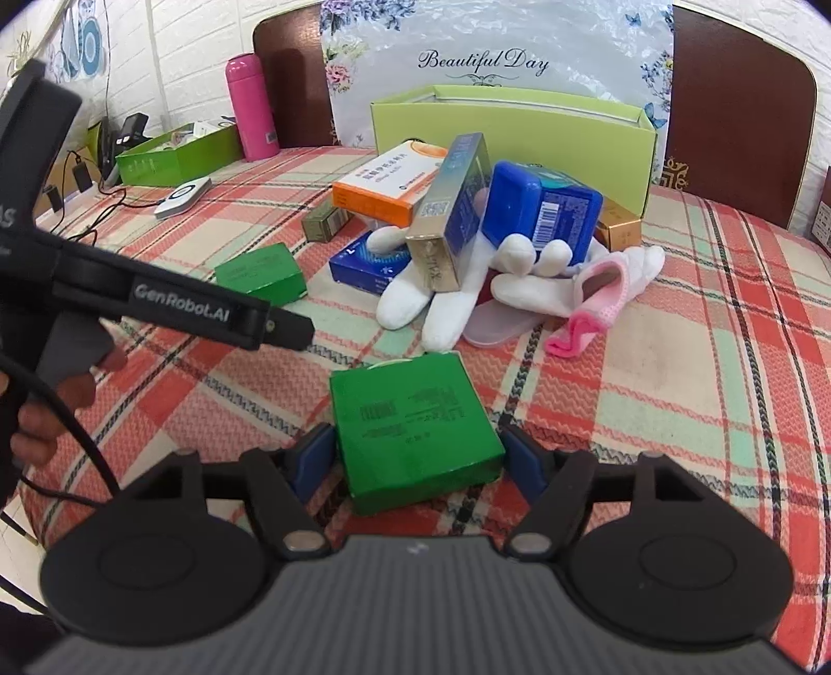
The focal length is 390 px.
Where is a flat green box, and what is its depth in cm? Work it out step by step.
Location: (413, 431)
Edge pixels: (338, 446), (484, 410)
Span in the image = √((484 − 338)² + (446 − 410)²) = 150 px
Real span ≈ 5.3 cm
Depth = focal length × real span ÷ span in the image = 390 × 5.3 ÷ 150 = 13.8 cm
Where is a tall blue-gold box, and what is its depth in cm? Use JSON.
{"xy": [452, 208], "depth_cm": 20.2}
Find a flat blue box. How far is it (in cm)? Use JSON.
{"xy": [364, 262], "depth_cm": 25.2}
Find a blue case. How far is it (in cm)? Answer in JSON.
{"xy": [540, 208], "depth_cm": 20.3}
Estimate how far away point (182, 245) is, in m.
0.344
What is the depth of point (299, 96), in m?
0.535
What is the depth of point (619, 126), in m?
0.255
